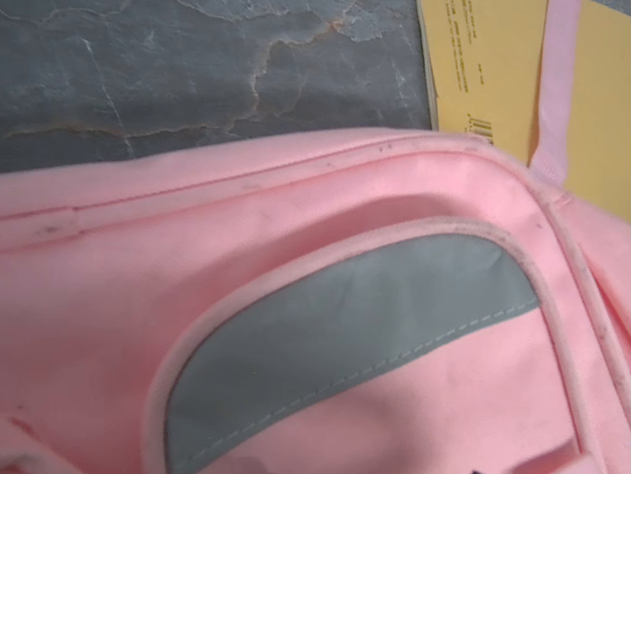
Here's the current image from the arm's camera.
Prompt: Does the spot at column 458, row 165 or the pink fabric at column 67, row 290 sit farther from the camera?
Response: The spot at column 458, row 165

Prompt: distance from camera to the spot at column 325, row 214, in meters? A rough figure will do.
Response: 0.12 meters

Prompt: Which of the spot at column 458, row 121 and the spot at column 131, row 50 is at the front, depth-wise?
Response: The spot at column 131, row 50

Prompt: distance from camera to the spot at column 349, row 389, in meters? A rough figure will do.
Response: 0.10 meters

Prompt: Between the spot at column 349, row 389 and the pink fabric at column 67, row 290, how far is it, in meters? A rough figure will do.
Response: 0.07 meters

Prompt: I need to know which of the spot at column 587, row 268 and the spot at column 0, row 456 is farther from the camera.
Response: The spot at column 587, row 268

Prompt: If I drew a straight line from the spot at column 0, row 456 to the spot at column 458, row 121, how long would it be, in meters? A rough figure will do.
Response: 0.20 meters

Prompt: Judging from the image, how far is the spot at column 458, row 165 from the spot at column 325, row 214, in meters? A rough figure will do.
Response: 0.05 meters

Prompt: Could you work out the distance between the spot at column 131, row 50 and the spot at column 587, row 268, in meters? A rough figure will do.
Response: 0.19 meters

